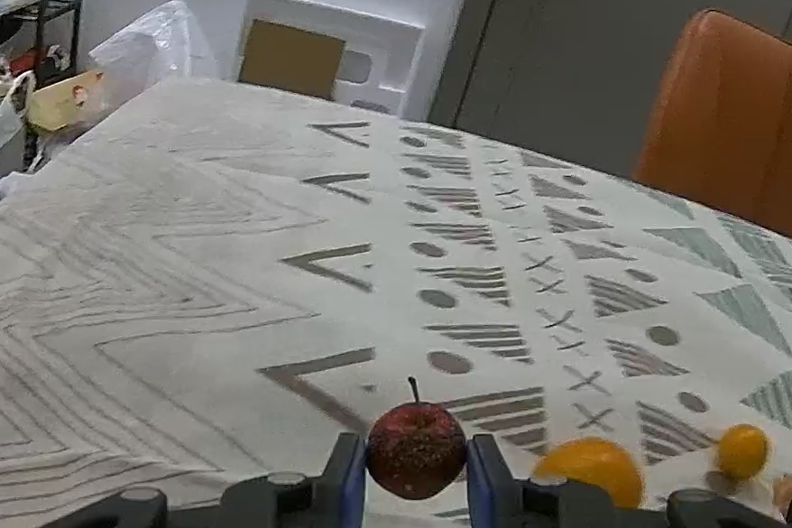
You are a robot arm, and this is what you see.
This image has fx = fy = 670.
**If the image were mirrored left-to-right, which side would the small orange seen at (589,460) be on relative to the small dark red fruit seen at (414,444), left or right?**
left

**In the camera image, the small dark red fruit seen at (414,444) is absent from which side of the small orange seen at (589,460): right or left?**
right

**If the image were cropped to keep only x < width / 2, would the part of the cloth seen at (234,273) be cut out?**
no

